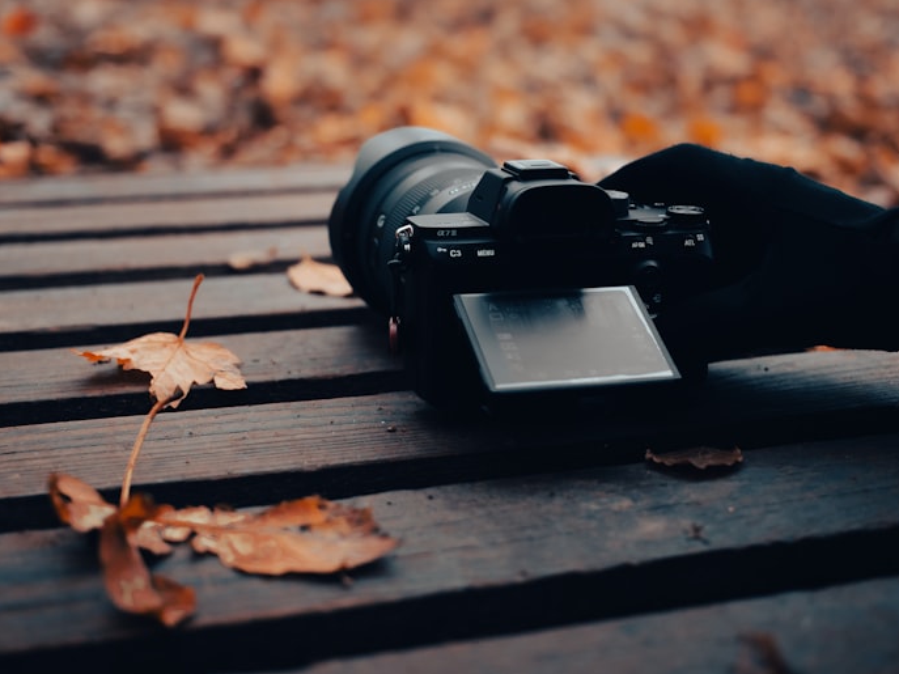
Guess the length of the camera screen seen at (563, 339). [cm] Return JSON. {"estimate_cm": 7.8}
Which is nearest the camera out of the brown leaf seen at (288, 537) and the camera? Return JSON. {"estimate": "brown leaf"}
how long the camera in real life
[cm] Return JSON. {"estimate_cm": 14.9}
